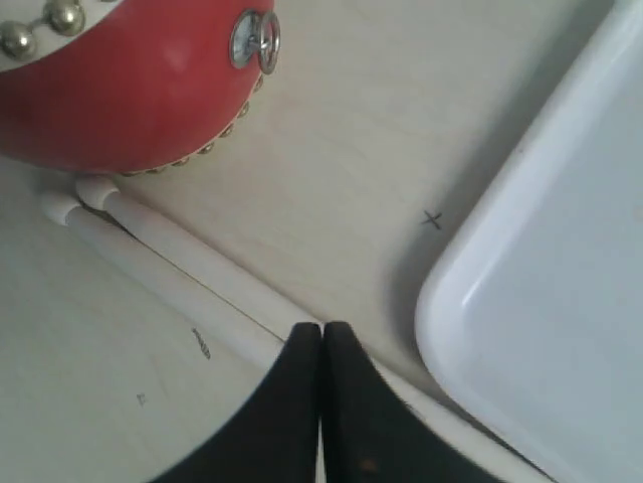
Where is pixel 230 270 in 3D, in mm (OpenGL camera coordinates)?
(-38, -21, -208)

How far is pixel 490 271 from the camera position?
0.619 ft

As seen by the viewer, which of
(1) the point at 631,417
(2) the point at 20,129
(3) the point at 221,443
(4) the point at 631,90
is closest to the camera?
(3) the point at 221,443

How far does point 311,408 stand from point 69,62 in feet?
0.372

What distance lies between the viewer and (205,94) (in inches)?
6.75

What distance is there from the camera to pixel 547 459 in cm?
17.4

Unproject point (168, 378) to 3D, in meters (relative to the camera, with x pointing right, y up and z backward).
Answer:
(-0.062, -0.064, -0.204)

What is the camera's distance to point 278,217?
0.689ft

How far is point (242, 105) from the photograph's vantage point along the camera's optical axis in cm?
20.2

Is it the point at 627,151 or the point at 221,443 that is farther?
the point at 627,151

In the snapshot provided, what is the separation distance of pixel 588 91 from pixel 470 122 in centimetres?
4.6

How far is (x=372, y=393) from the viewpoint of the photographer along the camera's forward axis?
84mm

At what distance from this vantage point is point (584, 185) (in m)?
0.190

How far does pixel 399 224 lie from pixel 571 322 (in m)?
0.071

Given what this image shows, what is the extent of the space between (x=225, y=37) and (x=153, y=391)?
0.141 metres

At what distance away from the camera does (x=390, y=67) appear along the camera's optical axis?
0.708ft

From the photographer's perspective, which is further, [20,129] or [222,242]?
[222,242]

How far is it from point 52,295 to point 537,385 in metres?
0.201

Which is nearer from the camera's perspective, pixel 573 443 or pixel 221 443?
pixel 221 443

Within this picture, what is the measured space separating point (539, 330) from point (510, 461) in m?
0.047

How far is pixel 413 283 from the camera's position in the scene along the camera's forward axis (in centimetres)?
19.6

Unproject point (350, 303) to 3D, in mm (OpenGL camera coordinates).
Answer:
(12, -33, -198)

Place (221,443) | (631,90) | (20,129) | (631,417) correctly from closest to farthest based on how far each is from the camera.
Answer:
(221,443) < (20,129) < (631,417) < (631,90)
